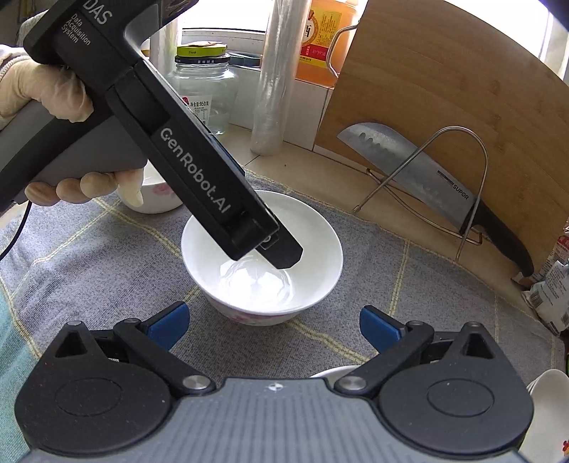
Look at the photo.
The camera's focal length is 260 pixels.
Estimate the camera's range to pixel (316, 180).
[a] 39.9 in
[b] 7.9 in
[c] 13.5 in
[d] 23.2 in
c
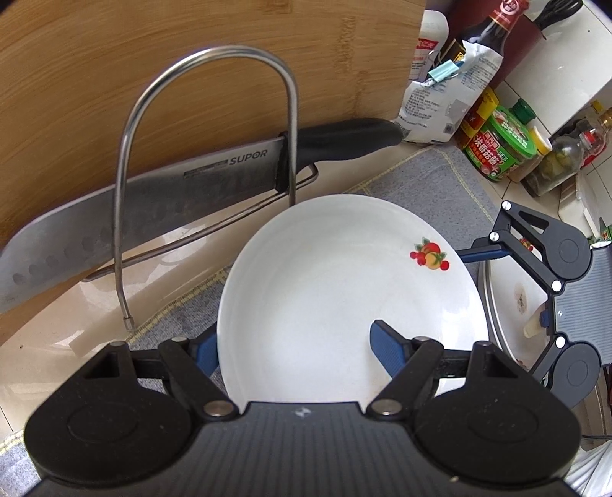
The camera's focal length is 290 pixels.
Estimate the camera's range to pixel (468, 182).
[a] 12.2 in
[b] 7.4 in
a
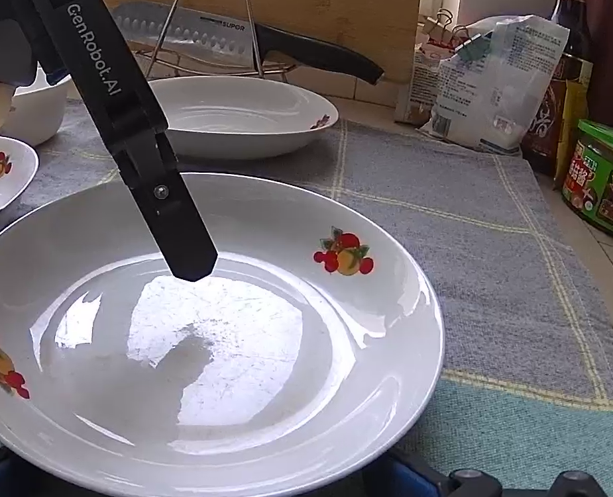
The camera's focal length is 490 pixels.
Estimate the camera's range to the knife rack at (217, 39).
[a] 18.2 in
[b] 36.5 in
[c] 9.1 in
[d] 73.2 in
a
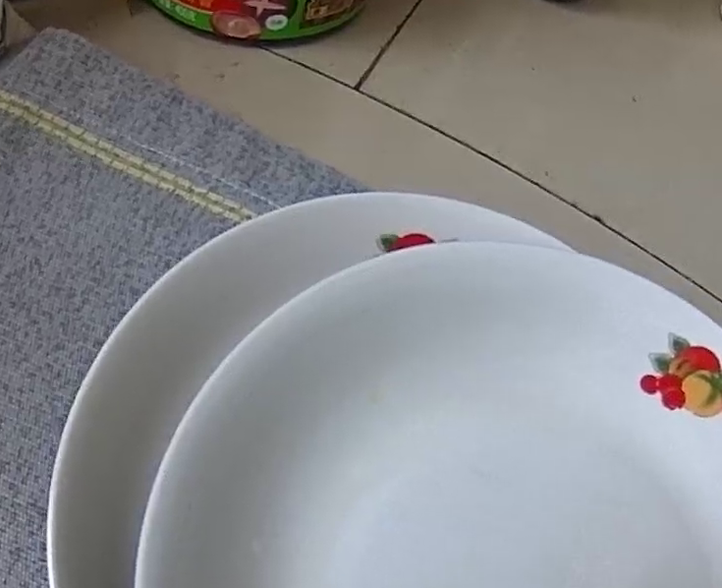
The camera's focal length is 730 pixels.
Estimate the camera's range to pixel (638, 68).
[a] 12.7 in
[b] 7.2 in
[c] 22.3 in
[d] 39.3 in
a
